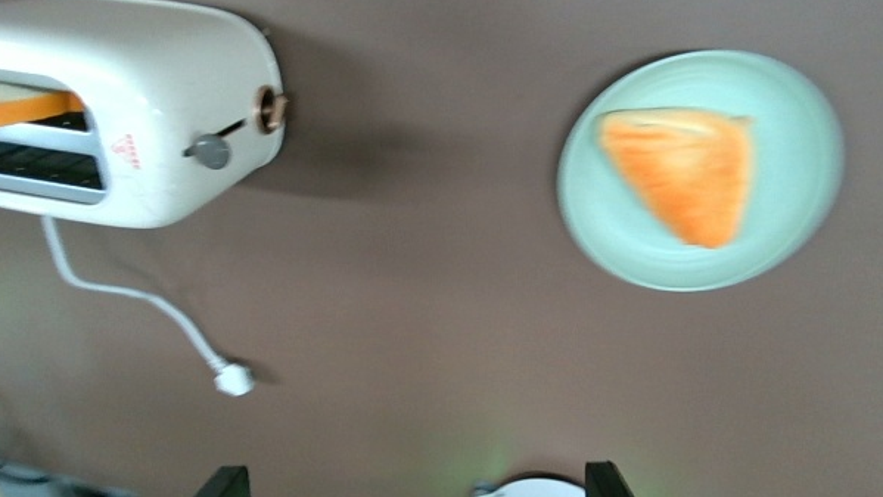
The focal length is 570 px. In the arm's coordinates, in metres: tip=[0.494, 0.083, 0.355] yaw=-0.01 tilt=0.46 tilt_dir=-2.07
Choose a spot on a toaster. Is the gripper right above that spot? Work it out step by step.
Toaster: at (121, 106)
Spot straight below the gripper: (546, 106)
Error right in the picture ≈ -0.246 m
Error up in the picture ≈ 0.037 m
Picture right, in the arm's axes = (cos(yaw), sin(yaw)) = (cos(-0.01), sin(-0.01)) = (1.000, -0.010)
Picture up, in the arm's axes = (-sin(yaw), cos(yaw)) = (0.010, 1.000)
Move = error right * picture right + error up * picture up = -0.246 * (1.000, -0.010) + 0.037 * (0.010, 1.000) = (-0.246, 0.039) m
Goal = tip + move = (0.494, 0.083) + (-0.246, 0.039) = (0.248, 0.122) m
Distance to move = sqrt((-0.246)^2 + 0.039^2) = 0.249 m
Lined up (within 0.02 m)? 0.249 >= 0.02, so no
